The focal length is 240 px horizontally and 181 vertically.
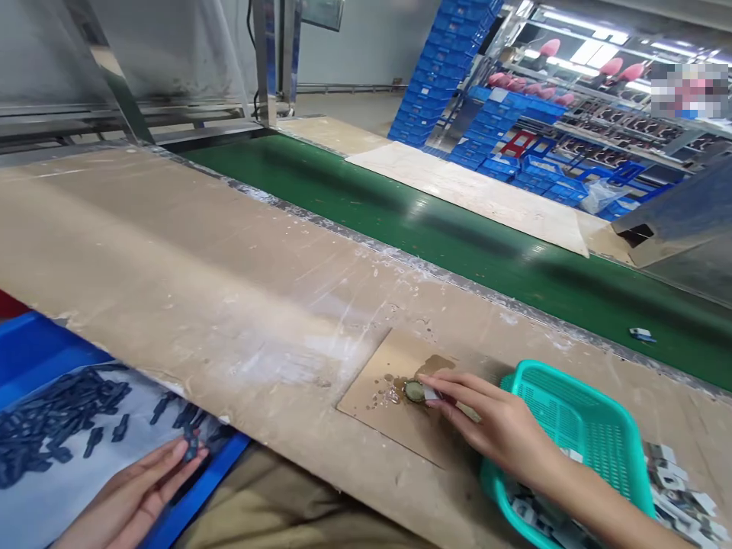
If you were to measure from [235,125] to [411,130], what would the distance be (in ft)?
8.480

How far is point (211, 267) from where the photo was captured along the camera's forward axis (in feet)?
1.186

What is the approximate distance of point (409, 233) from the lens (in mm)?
569

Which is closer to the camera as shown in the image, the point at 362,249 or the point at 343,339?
the point at 343,339

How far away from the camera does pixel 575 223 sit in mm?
907

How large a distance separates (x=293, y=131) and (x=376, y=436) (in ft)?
3.557

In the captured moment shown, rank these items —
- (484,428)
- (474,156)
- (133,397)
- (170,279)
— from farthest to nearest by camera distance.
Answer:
(474,156) > (133,397) > (170,279) > (484,428)

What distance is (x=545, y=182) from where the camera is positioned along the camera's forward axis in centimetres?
300.6

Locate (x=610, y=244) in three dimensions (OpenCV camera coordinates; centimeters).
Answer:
(81.5, -13.4, 86.4)

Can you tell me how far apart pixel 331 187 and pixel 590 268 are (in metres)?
0.760

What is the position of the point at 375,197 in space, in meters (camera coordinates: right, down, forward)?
(0.023, -0.274, 0.656)

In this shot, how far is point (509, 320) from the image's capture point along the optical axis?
462 millimetres

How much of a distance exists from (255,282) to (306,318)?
0.109m

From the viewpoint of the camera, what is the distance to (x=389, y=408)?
0.294 m

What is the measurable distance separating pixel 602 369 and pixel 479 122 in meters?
3.038

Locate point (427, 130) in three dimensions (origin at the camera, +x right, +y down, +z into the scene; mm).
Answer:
(668, -2097, 2715)

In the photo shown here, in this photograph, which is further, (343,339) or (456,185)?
(456,185)

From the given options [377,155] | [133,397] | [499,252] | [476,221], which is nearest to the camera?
[133,397]

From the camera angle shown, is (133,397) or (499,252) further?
(499,252)

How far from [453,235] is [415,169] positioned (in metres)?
0.434

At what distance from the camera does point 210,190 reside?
19.09 inches

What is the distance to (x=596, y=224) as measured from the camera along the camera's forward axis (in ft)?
3.249

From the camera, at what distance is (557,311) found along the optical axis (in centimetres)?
51.3
